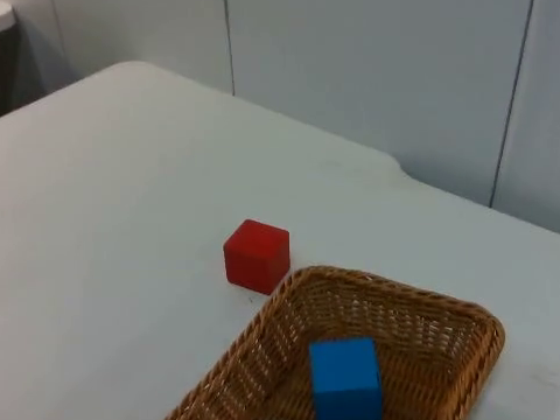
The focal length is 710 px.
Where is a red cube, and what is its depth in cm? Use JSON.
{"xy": [258, 251], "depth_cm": 67.0}
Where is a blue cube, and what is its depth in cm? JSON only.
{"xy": [347, 383], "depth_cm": 52.3}
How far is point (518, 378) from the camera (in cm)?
60.9
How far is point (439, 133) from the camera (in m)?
0.82
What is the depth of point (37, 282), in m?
0.71
